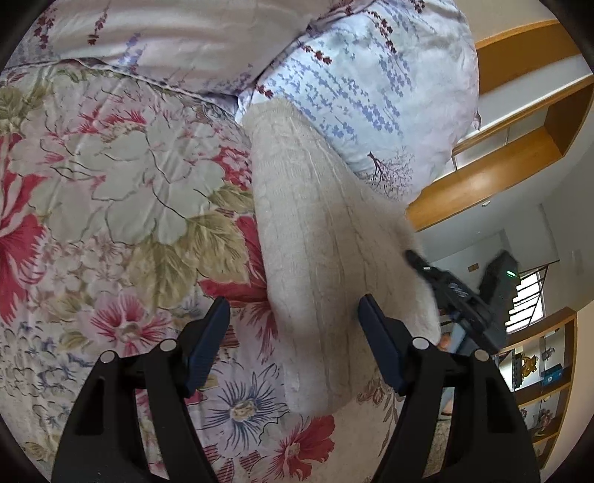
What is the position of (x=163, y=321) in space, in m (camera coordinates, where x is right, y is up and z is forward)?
(-0.065, -0.039, 0.095)

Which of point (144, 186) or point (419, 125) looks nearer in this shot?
point (144, 186)

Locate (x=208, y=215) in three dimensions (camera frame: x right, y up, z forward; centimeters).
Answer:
(-5.7, 1.8, 14.1)

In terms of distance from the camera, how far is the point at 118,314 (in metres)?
0.08

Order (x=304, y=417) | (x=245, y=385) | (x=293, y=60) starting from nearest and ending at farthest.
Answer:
(x=245, y=385), (x=304, y=417), (x=293, y=60)

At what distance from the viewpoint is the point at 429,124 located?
25.9 centimetres

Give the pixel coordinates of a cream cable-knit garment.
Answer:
[316,241]

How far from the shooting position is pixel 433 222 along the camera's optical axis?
4.680ft

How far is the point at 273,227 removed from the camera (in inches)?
5.61

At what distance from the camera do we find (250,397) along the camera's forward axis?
0.11 meters

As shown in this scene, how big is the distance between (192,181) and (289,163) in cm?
6.9

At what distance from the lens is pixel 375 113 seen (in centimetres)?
22.3

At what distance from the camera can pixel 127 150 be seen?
0.11 m

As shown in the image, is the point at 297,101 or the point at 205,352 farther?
the point at 297,101

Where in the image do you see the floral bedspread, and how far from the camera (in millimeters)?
(111, 185), 94 millimeters

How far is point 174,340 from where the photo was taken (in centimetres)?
7.3

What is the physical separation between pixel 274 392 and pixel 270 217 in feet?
0.37

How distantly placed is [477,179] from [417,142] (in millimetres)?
1453

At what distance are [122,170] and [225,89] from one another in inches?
5.31
